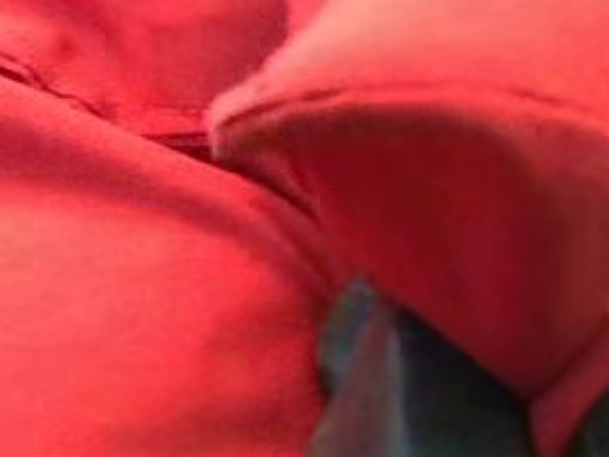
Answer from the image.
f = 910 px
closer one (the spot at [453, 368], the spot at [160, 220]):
the spot at [453, 368]
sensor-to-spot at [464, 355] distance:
6.1 cm
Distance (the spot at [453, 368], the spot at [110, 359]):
4.2 cm
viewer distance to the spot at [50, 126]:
10.7 cm
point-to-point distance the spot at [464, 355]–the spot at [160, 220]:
5.0 cm
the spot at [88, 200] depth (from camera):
10.5 cm
